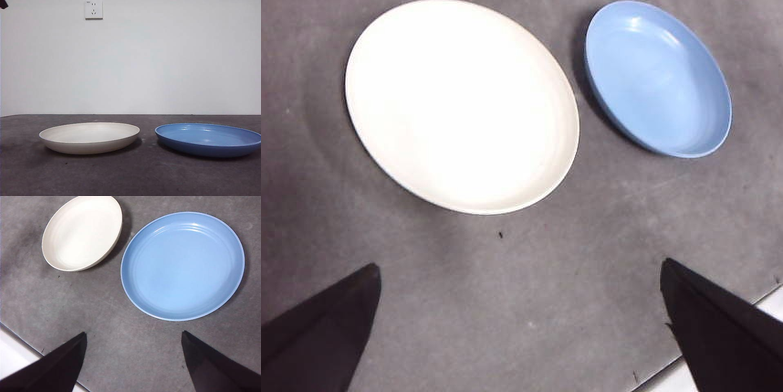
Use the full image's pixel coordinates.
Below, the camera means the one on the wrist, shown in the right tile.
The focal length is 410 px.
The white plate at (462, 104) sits 0.27 m from the gripper's fingertips.
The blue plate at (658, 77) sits 0.43 m from the gripper's fingertips.
